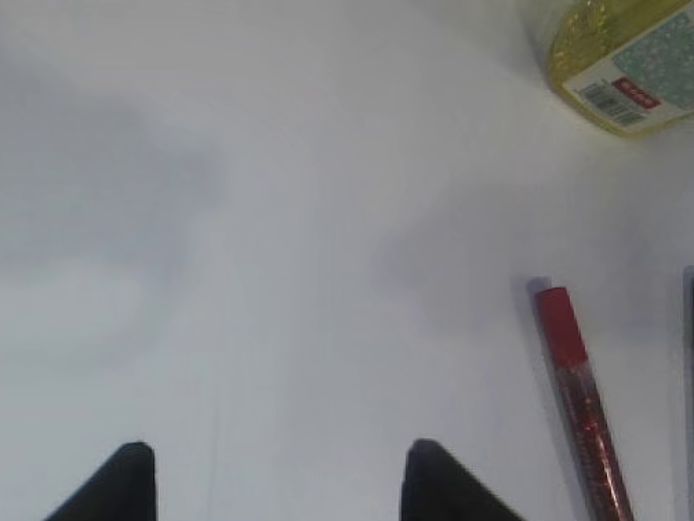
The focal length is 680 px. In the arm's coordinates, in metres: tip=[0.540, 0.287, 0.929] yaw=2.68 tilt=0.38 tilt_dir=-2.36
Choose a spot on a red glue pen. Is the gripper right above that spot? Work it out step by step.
Red glue pen: pixel (587, 423)
Spot straight below the gripper: (225, 380)
Gap right in the image ≈ 0.150 m
Gap up in the image ≈ -0.016 m
Image right, in the arm's axes = (cos(yaw), sin(yaw)) = (cos(2.68), sin(2.68)) = (-0.895, 0.445)
Image up, in the arm's axes = (-sin(yaw), cos(yaw)) = (-0.445, -0.895)
Move = gap right × image right + gap up × image up = 0.150 × (-0.895, 0.445) + (-0.016) × (-0.445, -0.895) = (-0.127, 0.081) m
Goal = tip + move = (0.540, 0.287) + (-0.127, 0.081) = (0.413, 0.368) m
Distance to move = √((-0.127)² + 0.081²) = 0.151 m
Lined up (within 0.02 m)? 0.151 ≥ 0.02, so no
